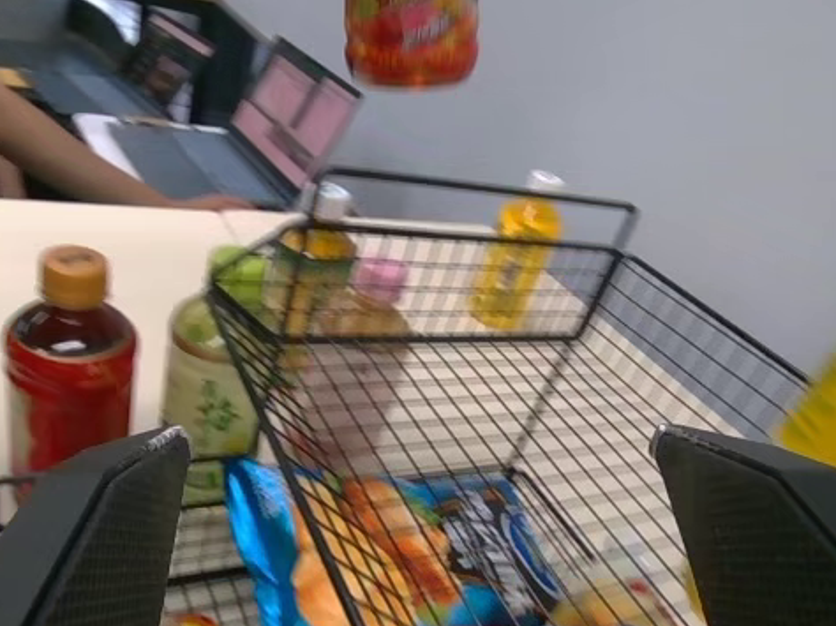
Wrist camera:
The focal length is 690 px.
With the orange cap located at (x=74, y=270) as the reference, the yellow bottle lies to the right in the picture.
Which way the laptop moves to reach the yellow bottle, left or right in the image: right.
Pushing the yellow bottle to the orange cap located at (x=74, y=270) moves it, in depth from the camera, closer
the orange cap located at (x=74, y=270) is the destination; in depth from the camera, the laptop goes closer
